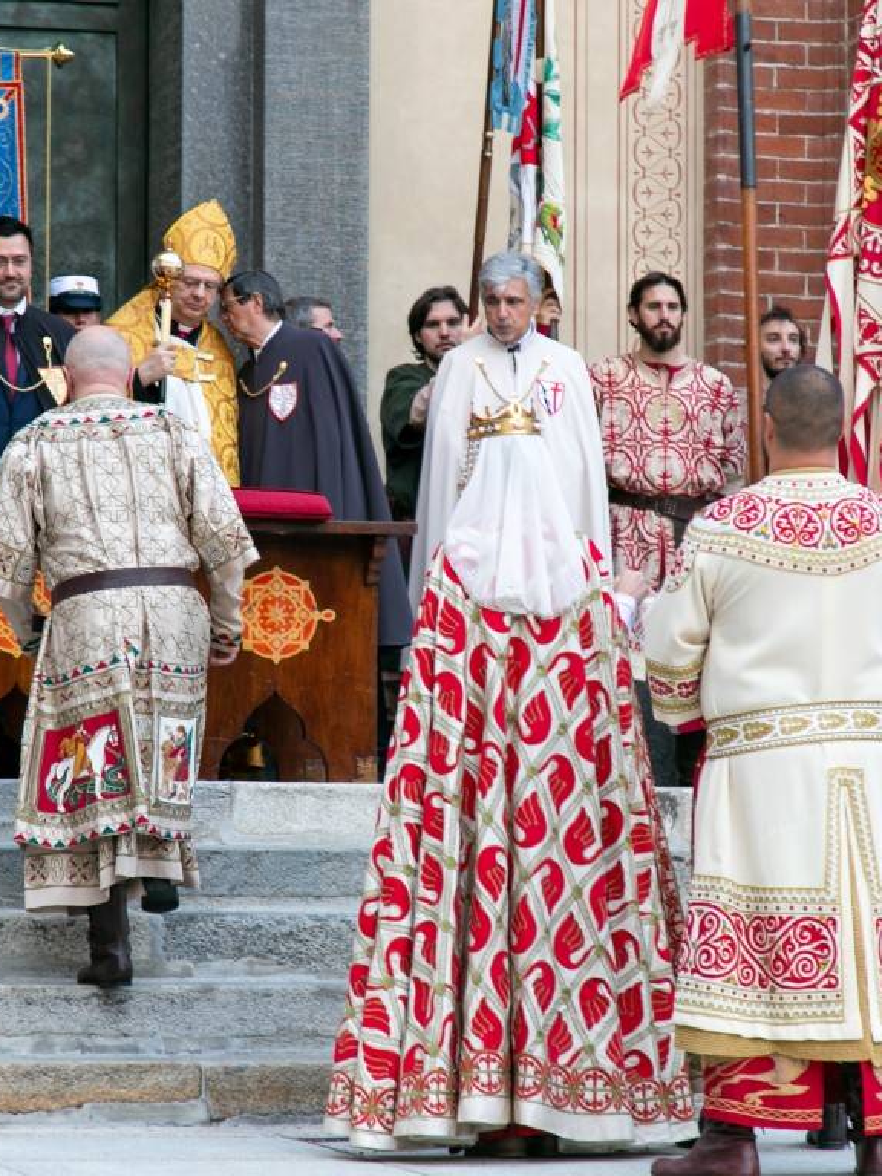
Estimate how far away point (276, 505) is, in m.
16.984
